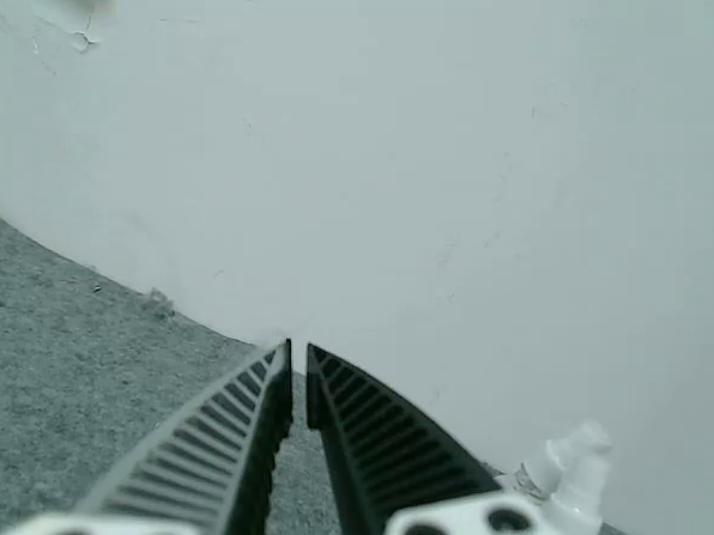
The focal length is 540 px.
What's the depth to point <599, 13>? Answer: approximately 350 millimeters
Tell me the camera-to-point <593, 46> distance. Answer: approximately 357 millimeters
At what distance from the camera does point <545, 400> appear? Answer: approximately 446 millimeters
